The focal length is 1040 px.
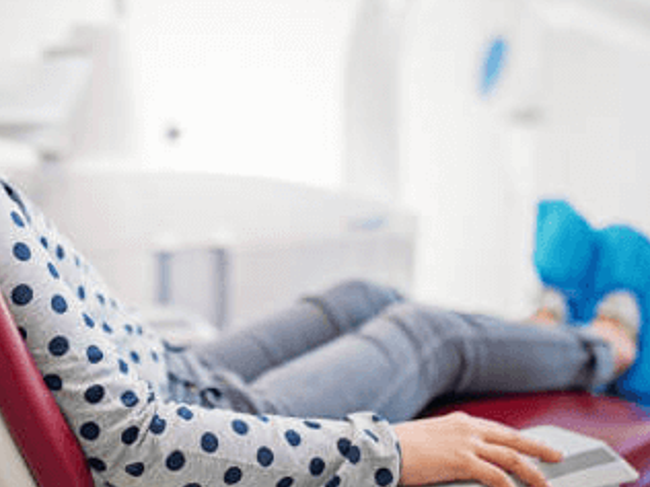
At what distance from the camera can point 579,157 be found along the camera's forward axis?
2.85m

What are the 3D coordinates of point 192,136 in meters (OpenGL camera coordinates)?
(-0.31, 0.25, -2.39)

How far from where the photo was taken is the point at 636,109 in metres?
2.64

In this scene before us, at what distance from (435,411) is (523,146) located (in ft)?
3.68

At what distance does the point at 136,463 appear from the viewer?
80cm

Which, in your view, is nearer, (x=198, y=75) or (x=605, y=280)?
(x=605, y=280)

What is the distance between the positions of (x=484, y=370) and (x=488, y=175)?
5.36ft

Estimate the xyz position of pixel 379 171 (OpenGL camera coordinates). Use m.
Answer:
(0.10, 0.13, -1.91)

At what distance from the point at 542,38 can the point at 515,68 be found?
0.26 ft

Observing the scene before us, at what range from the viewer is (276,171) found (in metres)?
2.51

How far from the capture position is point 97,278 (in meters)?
0.99

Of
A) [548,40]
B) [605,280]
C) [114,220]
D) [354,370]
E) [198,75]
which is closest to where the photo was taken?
[354,370]

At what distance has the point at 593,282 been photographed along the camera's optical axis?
1.44m

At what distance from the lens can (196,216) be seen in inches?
71.4

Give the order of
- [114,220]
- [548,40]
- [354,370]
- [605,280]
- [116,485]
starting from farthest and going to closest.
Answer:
[548,40], [114,220], [605,280], [354,370], [116,485]

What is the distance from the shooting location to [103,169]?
5.69 ft

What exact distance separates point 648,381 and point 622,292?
12 centimetres

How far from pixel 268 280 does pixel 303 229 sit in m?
0.11

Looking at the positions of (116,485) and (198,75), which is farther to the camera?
(198,75)

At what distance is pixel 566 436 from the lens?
0.92 metres

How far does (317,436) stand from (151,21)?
163 centimetres

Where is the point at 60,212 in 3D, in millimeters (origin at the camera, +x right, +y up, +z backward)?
(-439, 50, -1707)

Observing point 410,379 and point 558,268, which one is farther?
point 558,268
